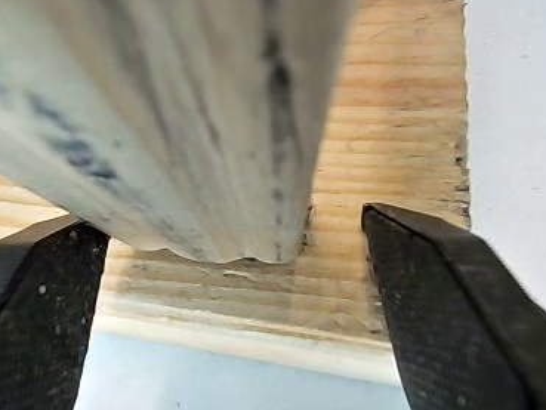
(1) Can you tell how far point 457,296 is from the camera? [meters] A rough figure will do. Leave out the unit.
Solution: 0.07
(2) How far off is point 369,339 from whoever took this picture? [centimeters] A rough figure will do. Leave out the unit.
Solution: 10
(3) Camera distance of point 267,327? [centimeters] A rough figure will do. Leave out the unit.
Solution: 10
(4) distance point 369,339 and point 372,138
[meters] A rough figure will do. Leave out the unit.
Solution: 0.05
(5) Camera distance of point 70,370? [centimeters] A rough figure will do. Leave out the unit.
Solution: 8
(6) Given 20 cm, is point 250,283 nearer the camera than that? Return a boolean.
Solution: true
